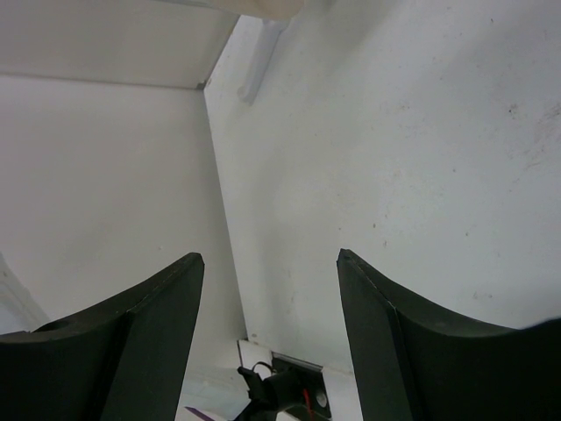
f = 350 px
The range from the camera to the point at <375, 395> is 9.2 centimetres.
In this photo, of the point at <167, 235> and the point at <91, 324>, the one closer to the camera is the point at <91, 324>.
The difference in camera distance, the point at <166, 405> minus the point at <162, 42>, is -69.8 centimetres.
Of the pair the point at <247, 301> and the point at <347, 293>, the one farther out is the point at <247, 301>.
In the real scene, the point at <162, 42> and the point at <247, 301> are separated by 64.1 centimetres, point to point.
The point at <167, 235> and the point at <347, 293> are 84.1 centimetres apart.
